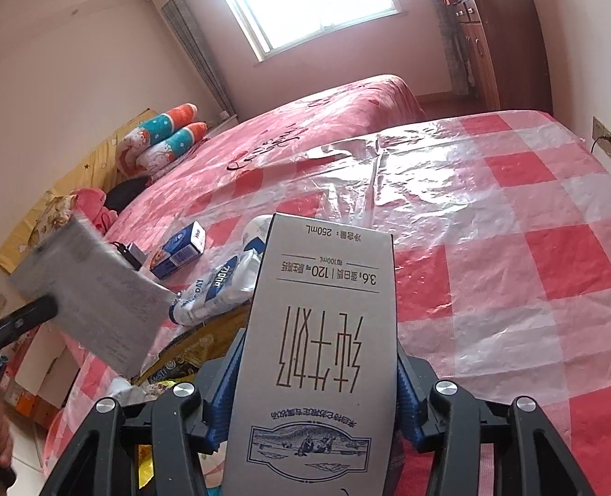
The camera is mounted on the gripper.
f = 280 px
Ranking pixel x=146, y=127 and the milk box located at x=317, y=373 by depth, the farther comes out as pixel x=146, y=127.
Ranking the table located at x=546, y=281 and pixel x=441, y=402 by depth, the farther comes out as the table located at x=546, y=281.
Ranking pixel x=222, y=44 and pixel x=551, y=162 by depth, the farther comes out as pixel x=222, y=44.
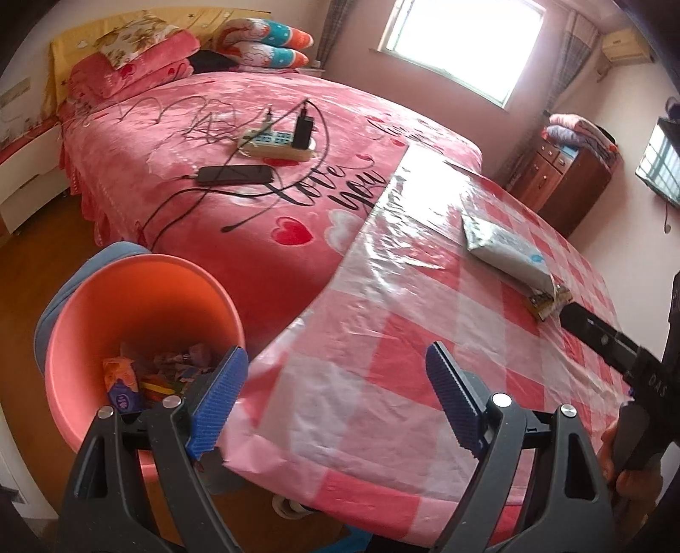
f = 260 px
Ranking the worktop located at x=383, y=340 and the orange bin located at x=140, y=306 by depth, the farther comes out as the orange bin.
Ranking pixel x=383, y=226 and pixel x=461, y=141 by depth, the farther comes out as pixel x=461, y=141.
Ranking pixel x=540, y=150 and pixel x=380, y=246 by depth, the farther comes out as pixel x=540, y=150.
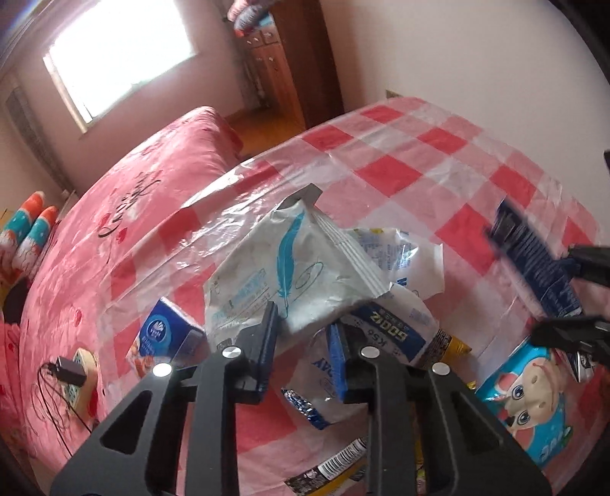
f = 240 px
Ranking the small blue box located at x=164, y=336 and the red-checked plastic sheet located at x=400, y=153 by depth, the farther comes out as the red-checked plastic sheet.
Ranking the wooden cabinet located at x=290, y=57 and pixel x=393, y=82 by depth, the farther comes out as the wooden cabinet located at x=290, y=57.
Ranking pixel x=376, y=66 and pixel x=359, y=221 by depth, the farther comes out as pixel x=376, y=66.
